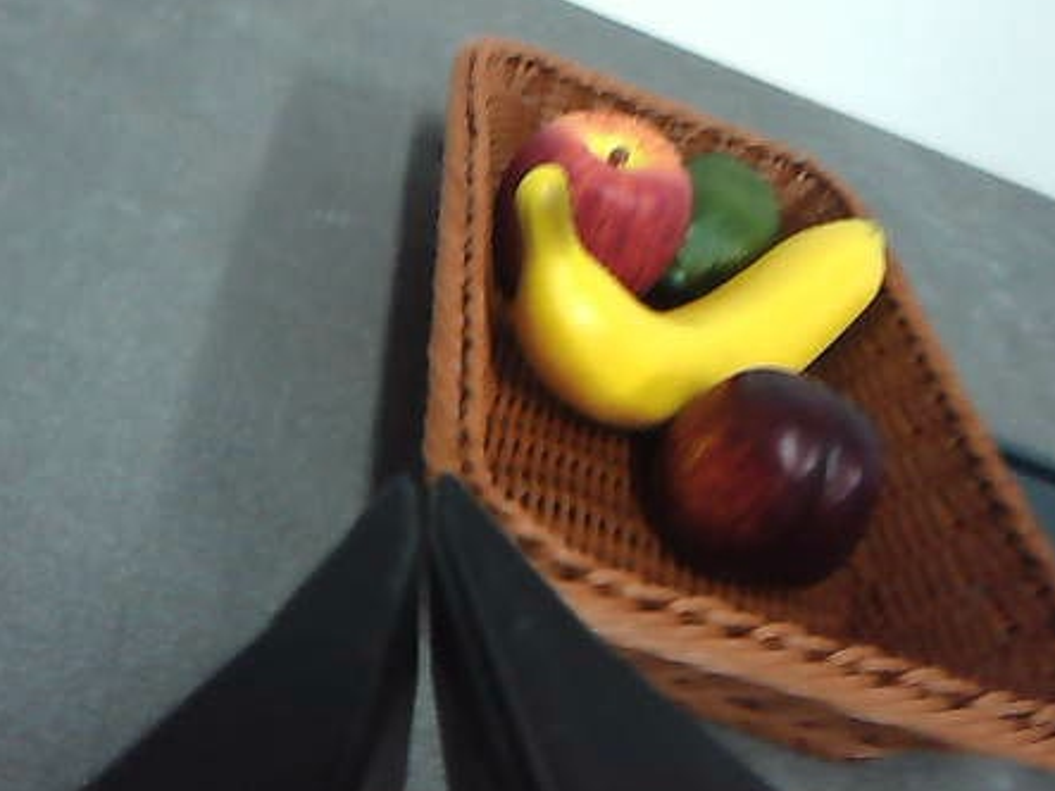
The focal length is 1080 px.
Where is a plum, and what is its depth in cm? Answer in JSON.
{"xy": [763, 475], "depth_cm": 30.0}
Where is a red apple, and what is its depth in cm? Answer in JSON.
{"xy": [608, 187], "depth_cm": 37.0}
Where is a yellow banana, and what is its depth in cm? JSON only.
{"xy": [668, 332], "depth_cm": 34.4}
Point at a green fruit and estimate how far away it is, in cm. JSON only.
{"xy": [729, 222], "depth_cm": 41.7}
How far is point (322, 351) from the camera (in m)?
0.36
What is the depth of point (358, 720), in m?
0.08
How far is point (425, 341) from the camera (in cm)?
38.2
